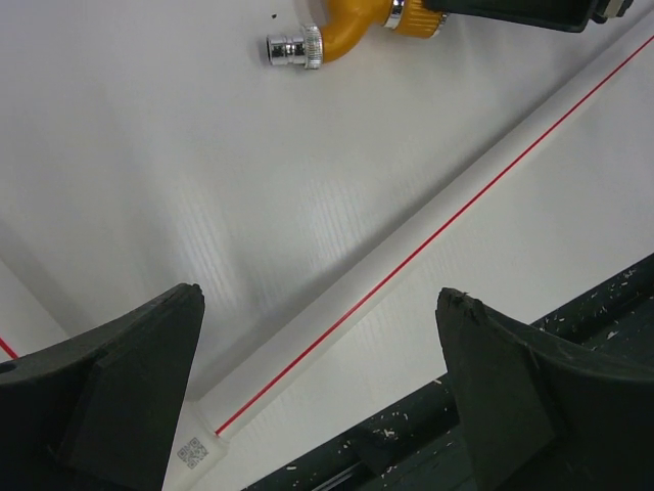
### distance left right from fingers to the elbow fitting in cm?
Left: 0.3 cm.

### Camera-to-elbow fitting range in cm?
21.3 cm.

